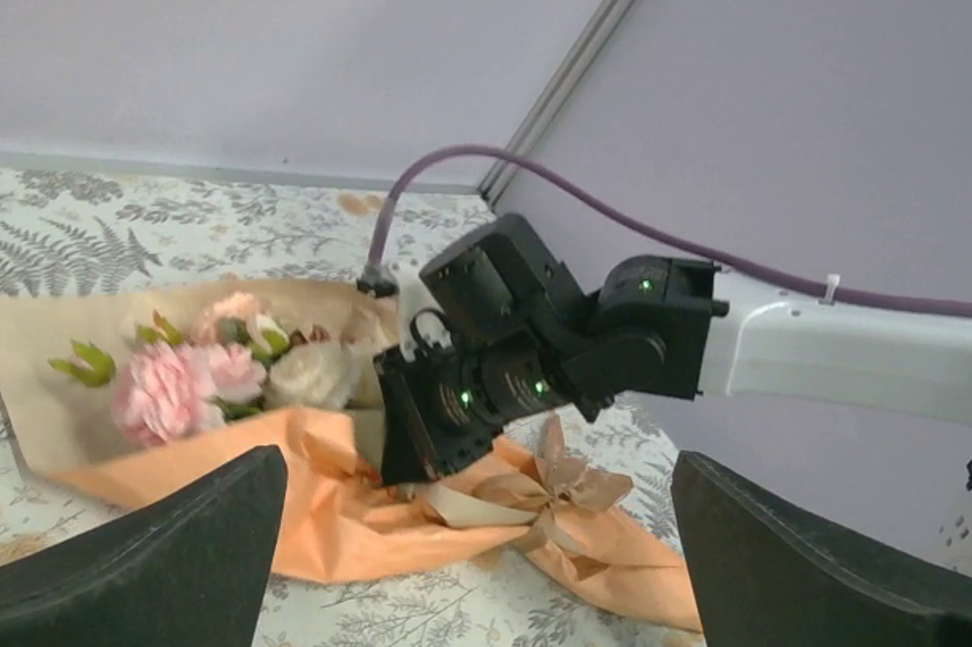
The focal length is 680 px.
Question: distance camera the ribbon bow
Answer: Its depth is about 57.7 cm.

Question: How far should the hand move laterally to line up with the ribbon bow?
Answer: 2.1 cm to the right to line up with the ribbon bow.

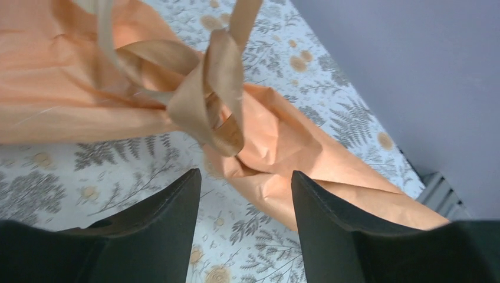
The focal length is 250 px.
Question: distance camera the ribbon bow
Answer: Its depth is about 14.6 cm.

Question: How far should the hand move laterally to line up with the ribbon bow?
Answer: 1.8 cm to the left to line up with the ribbon bow.

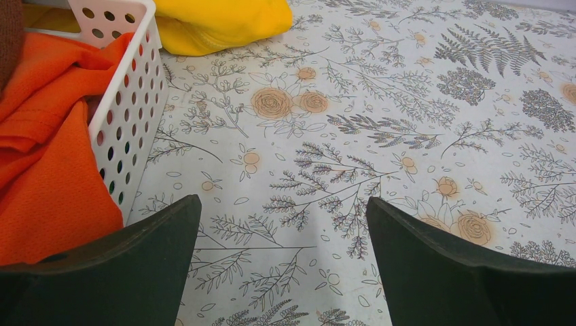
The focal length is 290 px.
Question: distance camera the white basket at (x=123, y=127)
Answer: Its depth is about 18.2 cm.

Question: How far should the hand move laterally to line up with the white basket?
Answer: 10.2 cm to the left to line up with the white basket.

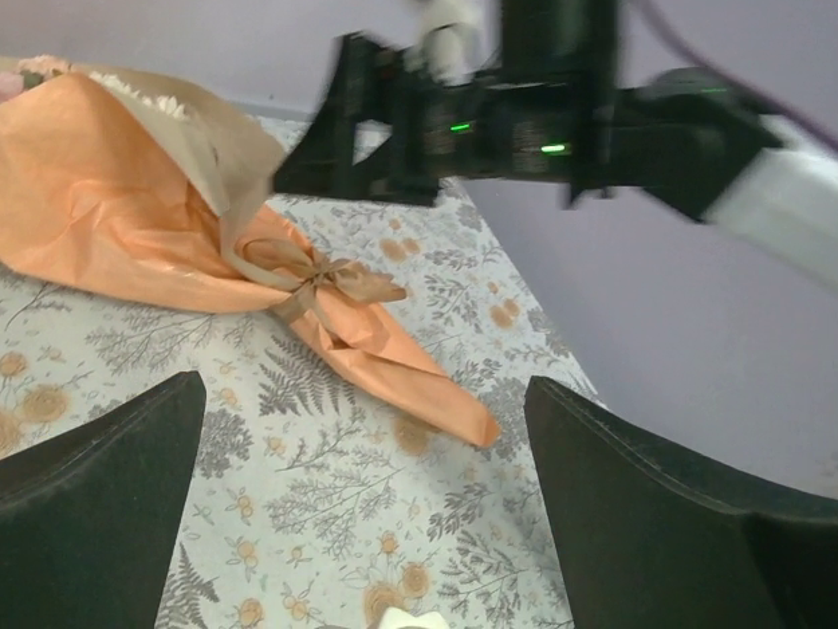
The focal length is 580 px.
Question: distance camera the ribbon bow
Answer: Its depth is about 58.9 cm.

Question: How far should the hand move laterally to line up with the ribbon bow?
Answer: 0.8 cm to the left to line up with the ribbon bow.

